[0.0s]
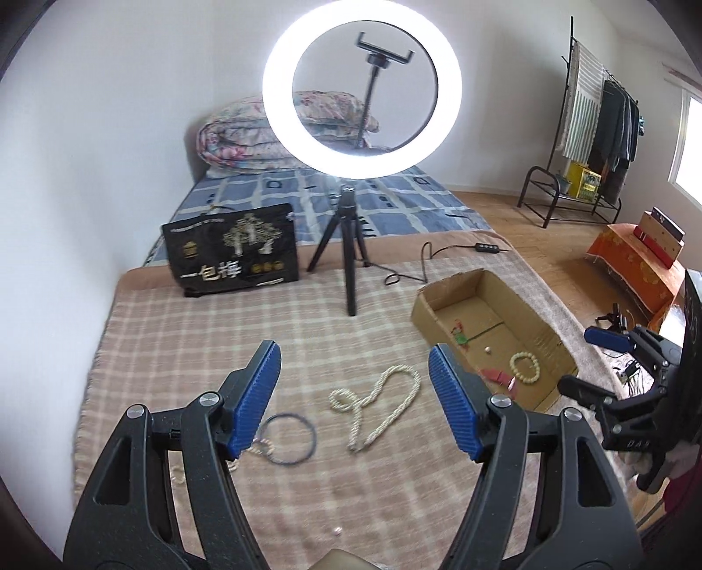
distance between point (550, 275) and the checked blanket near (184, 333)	150.4 centimetres.
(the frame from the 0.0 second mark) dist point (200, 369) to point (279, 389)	12.4 centimetres.
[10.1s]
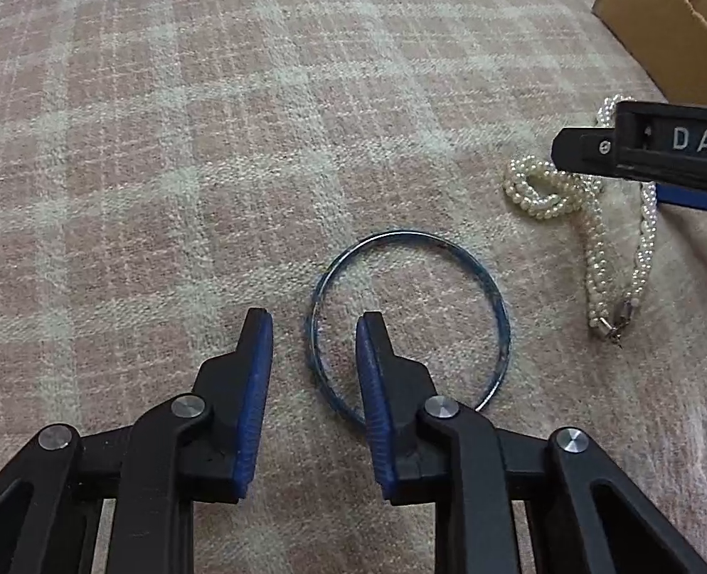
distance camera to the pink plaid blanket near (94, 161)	12.9 centimetres.
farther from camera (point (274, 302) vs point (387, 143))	Point (387, 143).
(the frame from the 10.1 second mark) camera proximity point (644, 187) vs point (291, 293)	Point (291, 293).
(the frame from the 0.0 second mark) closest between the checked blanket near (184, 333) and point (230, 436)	Point (230, 436).
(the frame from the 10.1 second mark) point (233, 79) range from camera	15.1 centimetres.
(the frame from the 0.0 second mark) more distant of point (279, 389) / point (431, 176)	Point (431, 176).
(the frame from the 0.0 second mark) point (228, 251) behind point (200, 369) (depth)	9.2 centimetres.
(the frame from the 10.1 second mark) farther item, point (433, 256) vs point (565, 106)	Point (565, 106).
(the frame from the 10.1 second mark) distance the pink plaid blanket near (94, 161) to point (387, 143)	10.8 centimetres.
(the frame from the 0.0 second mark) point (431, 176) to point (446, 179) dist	13.3 centimetres.
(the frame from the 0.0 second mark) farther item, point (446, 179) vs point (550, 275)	Point (446, 179).
